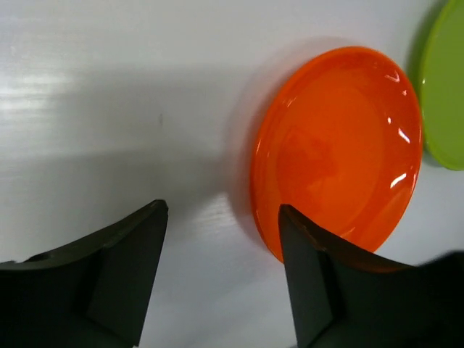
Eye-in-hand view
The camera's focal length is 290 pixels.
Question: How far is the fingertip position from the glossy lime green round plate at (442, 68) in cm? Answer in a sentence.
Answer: The glossy lime green round plate at (442, 68) lies roughly 22.1 cm from the fingertips.

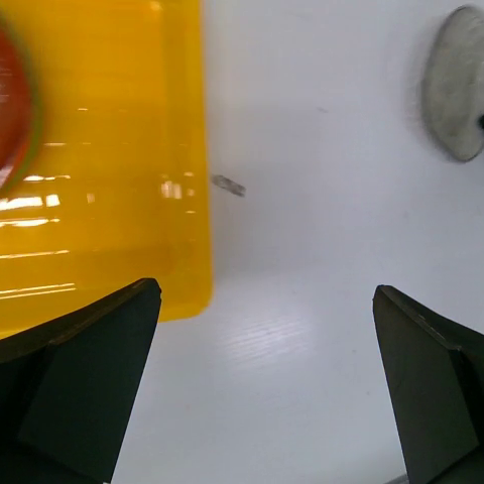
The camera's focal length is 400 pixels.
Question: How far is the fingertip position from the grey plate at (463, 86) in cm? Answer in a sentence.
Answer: The grey plate at (463, 86) lies roughly 40.2 cm from the fingertips.

